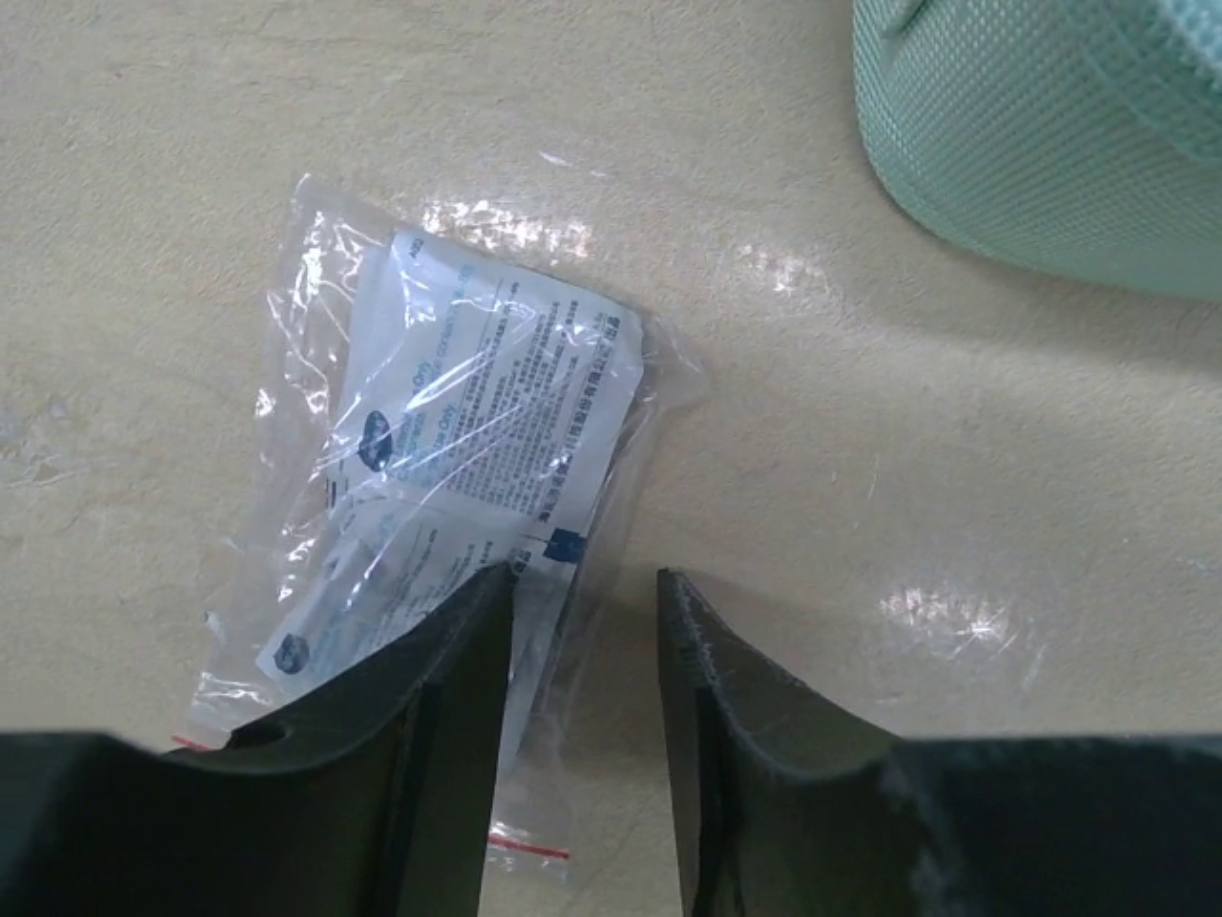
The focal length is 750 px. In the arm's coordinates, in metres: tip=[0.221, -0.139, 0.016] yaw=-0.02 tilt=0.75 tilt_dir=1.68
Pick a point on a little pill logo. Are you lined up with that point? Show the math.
Little pill logo: at (375, 447)
Spot straight below the gripper: (584, 584)
Offset right in the picture: about -0.042 m
Offset up in the picture: about 0.027 m
Picture right, in the arm's axes = (cos(yaw), sin(yaw)) = (cos(-0.02), sin(-0.02)) = (1.000, -0.020)
Picture up, in the arm's axes = (-sin(yaw), cos(yaw)) = (0.020, 1.000)
Move = offset right * picture right + offset up * picture up = -0.042 * (1.000, -0.020) + 0.027 * (0.020, 1.000) = (-0.041, 0.028) m
Goal = tip + move = (0.221, -0.139) + (-0.041, 0.028) = (0.180, -0.111) m
Length of the move = sqrt((-0.041)^2 + 0.028^2) = 0.050 m
Lined up (within 0.02 m)? 0.050 >= 0.02, so no
